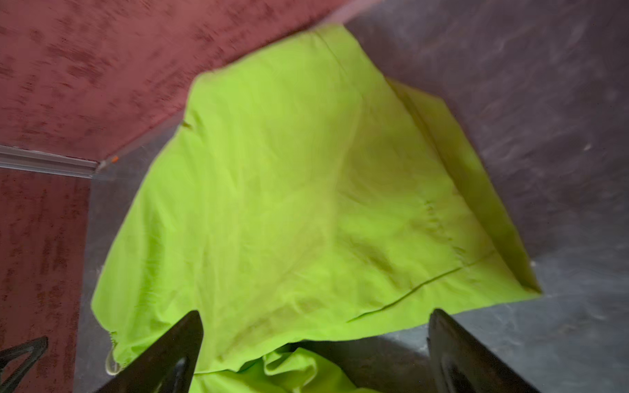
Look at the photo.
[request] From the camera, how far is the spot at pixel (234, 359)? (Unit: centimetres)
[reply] 19.9 centimetres, roughly.
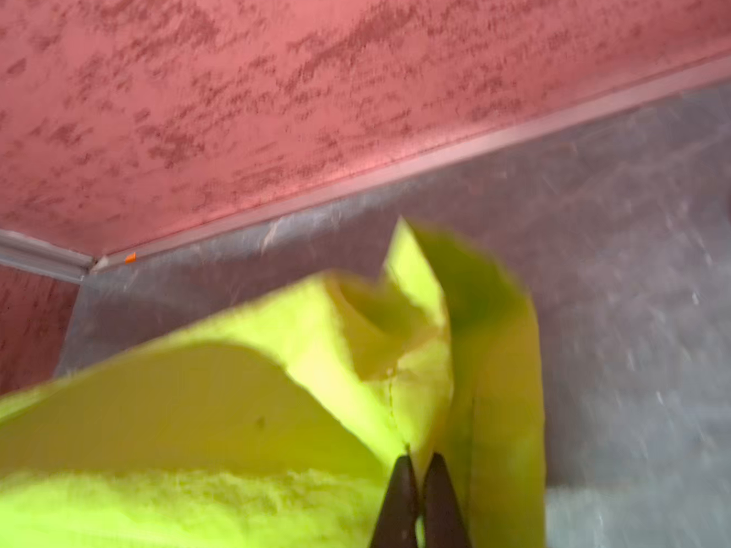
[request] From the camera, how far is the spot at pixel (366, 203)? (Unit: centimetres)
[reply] 38.4 centimetres, roughly.
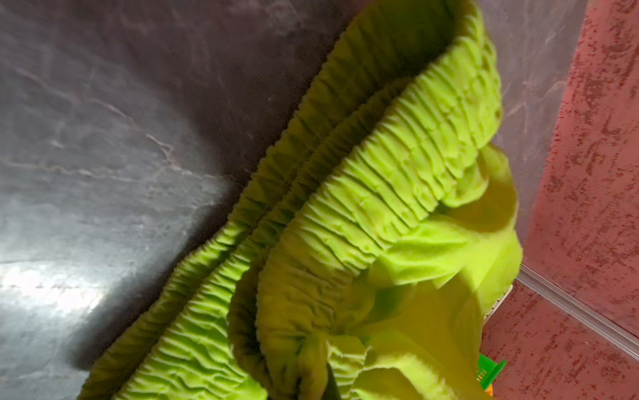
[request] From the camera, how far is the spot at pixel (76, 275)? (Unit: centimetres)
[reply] 9.4 centimetres, roughly.
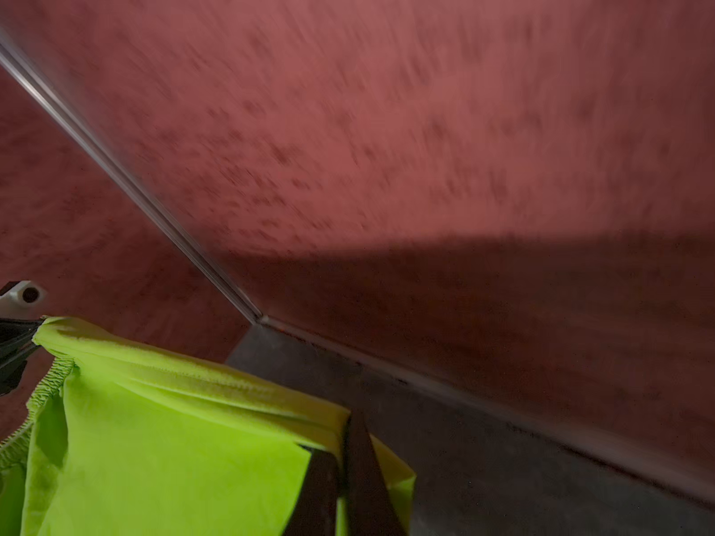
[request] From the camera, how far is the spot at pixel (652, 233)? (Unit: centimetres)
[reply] 19.5 centimetres, roughly.
